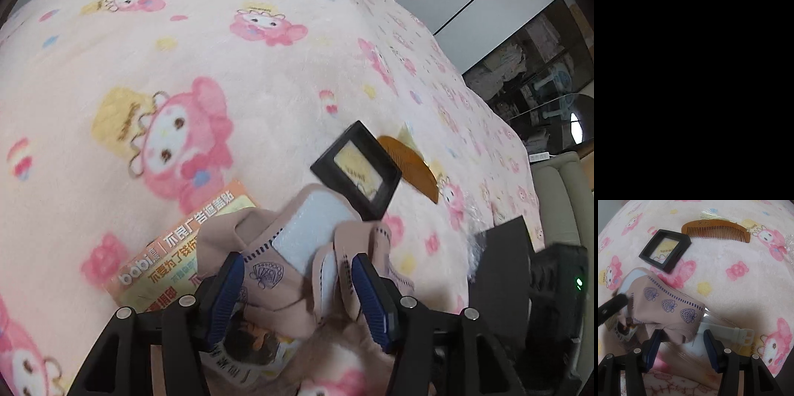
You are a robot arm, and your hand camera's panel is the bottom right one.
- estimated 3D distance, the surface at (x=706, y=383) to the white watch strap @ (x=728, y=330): 8.4 centimeters
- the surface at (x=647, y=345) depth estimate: 7.4 centimeters
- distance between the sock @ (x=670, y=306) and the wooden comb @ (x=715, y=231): 14.0 centimeters
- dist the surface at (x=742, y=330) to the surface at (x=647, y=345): 10.1 centimeters
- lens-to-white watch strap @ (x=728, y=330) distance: 10.8 centimeters
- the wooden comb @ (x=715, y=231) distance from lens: 14.0 centimeters
